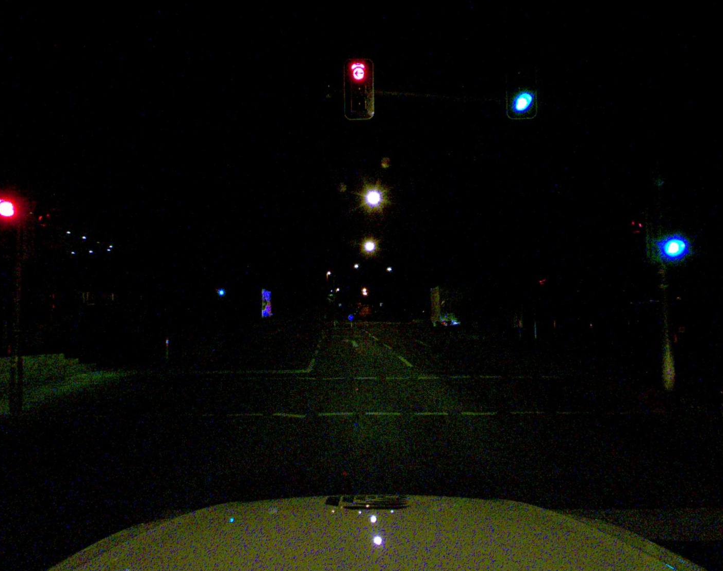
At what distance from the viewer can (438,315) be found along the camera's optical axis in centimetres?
3267

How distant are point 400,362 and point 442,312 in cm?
1763

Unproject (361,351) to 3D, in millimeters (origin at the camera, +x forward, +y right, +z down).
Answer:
(18293, 59, 2403)

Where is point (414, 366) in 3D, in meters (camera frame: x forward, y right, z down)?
(13.11, 1.45, 2.13)

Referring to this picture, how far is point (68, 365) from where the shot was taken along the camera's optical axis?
11228mm

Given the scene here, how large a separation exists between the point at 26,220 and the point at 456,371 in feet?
30.3

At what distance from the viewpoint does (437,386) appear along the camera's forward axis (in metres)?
9.91

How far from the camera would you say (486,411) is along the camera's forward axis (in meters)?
7.39

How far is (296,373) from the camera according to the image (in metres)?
12.1

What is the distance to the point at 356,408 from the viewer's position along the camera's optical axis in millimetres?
7789

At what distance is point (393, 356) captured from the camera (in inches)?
645

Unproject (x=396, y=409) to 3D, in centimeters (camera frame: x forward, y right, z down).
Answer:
(758, 57, 188)

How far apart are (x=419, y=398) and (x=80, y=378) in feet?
24.3

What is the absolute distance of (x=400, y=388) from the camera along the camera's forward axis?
968 cm

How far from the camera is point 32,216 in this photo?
7.65 meters
